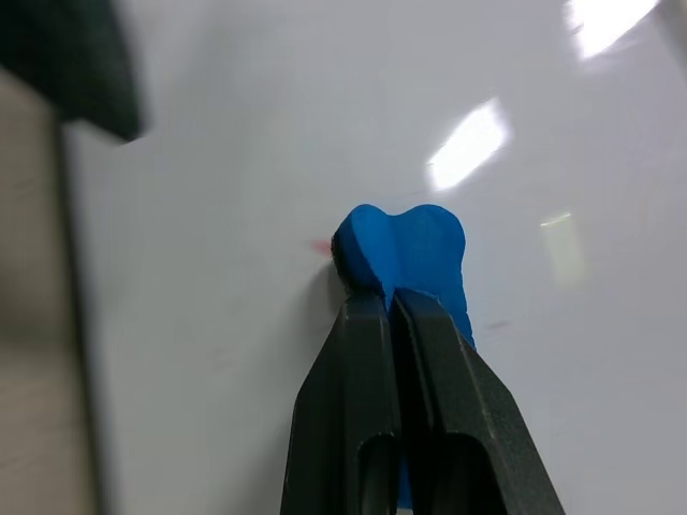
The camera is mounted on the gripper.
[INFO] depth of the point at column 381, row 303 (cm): 8.7
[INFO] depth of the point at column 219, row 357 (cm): 10.5
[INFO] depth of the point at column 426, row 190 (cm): 13.1
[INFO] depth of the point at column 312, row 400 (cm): 6.4
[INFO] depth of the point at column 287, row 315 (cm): 11.1
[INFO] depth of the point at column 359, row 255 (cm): 10.2
